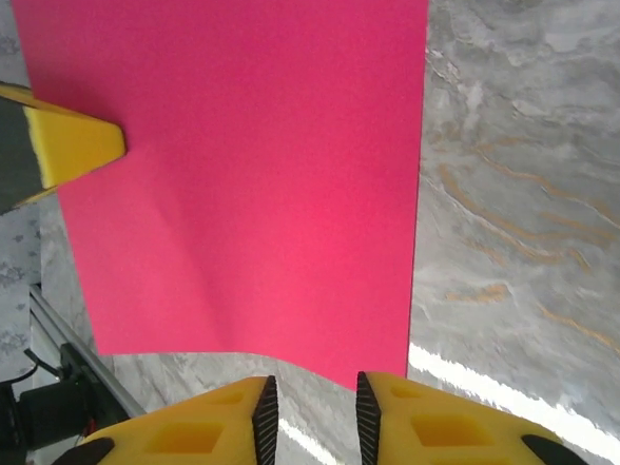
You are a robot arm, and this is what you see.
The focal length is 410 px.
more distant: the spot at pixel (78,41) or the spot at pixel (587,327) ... spot at pixel (78,41)
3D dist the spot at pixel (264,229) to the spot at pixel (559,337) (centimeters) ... 13.2
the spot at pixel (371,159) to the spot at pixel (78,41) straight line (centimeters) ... 14.6
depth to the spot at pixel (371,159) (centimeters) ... 17.6
